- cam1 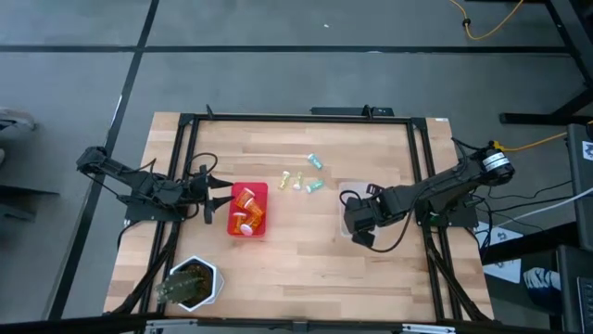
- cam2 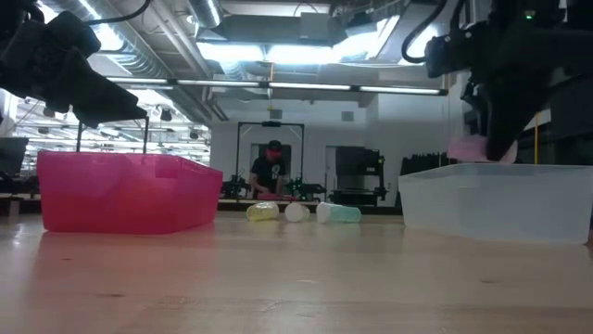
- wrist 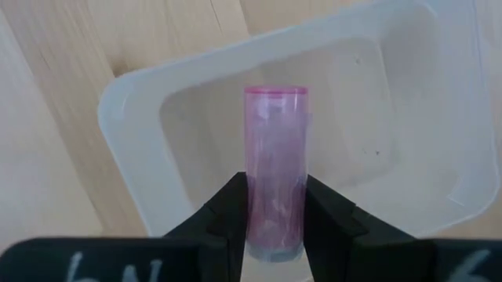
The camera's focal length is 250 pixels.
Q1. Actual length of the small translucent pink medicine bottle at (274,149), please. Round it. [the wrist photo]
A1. 6 centimetres.

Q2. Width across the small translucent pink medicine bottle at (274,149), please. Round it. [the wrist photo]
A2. 2 centimetres.

